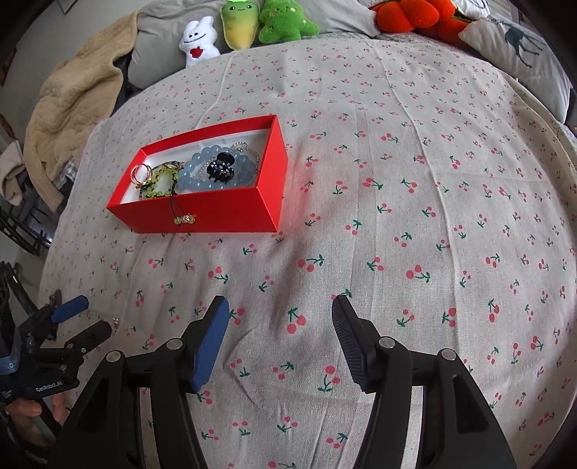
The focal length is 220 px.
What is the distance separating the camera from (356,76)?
0.270 metres

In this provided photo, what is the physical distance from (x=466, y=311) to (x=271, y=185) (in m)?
0.175

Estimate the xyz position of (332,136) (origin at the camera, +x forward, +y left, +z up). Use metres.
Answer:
(0.217, -0.055, 0.116)

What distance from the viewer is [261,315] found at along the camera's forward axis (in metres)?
0.151

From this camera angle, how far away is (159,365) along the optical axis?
0.061 meters

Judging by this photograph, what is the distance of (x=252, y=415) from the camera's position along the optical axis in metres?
0.110

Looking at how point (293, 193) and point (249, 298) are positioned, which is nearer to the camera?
point (249, 298)

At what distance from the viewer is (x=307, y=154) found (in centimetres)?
21.4

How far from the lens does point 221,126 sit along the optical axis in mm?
192

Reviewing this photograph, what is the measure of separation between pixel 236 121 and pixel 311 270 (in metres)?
0.154

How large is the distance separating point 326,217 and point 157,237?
17.8 cm

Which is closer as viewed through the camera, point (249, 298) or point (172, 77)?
point (249, 298)

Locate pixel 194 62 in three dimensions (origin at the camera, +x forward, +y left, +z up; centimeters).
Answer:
(45.5, 26.0, 53.6)

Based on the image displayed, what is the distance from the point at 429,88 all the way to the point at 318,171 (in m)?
0.274

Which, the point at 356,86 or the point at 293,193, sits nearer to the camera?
the point at 293,193

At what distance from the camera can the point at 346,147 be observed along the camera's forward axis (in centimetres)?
20.7

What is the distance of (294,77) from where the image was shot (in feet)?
0.937
